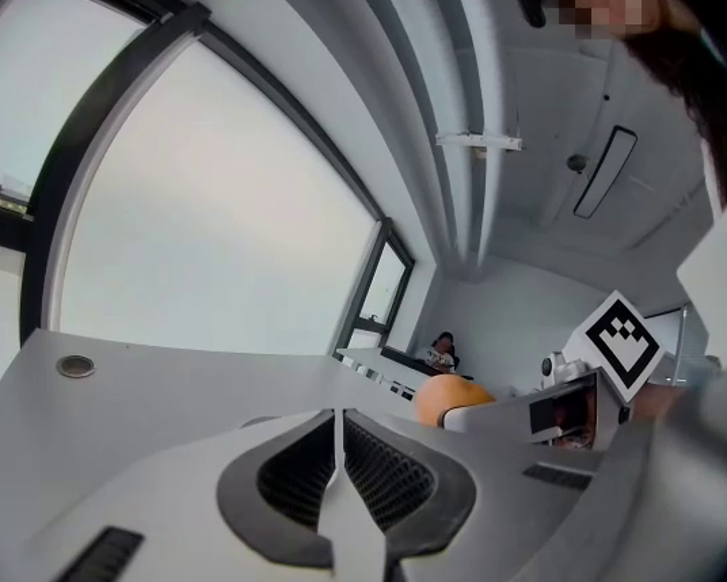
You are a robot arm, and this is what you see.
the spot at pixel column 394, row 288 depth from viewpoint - 2.21 metres
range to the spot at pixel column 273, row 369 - 0.49 metres
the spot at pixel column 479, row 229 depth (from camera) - 3.04 metres
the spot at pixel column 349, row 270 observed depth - 1.48 metres
